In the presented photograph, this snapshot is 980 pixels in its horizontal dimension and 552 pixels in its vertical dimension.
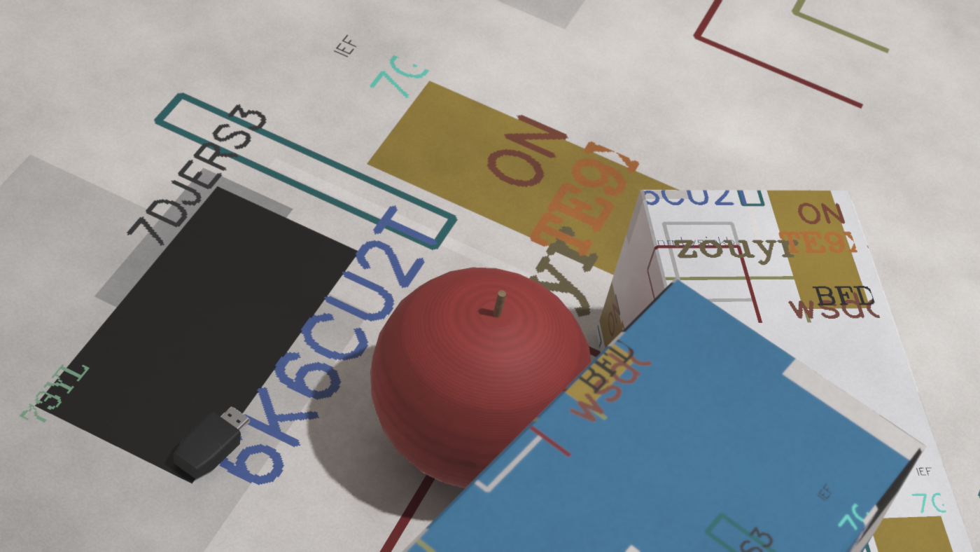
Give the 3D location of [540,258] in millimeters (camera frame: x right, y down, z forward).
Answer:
(18, -7, 633)

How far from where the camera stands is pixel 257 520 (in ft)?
1.79

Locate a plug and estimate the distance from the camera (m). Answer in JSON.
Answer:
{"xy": [210, 442], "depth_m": 0.552}

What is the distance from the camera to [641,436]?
328 millimetres

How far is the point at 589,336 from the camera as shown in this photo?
613 millimetres

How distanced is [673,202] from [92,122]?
0.23m

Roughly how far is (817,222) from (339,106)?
202 mm

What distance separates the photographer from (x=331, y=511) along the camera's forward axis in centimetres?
55.1

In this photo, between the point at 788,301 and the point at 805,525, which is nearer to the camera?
the point at 805,525

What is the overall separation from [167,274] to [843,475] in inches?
12.97

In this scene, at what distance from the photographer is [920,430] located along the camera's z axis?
1.673 ft

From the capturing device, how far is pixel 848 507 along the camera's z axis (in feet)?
1.07

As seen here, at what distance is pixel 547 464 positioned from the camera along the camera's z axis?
32.1 cm

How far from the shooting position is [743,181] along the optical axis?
0.67m

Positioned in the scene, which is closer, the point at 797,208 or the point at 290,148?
the point at 797,208

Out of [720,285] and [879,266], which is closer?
[720,285]

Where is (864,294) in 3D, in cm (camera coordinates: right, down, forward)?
(11.7, 0.6, 54.1)

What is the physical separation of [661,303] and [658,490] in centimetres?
4.5
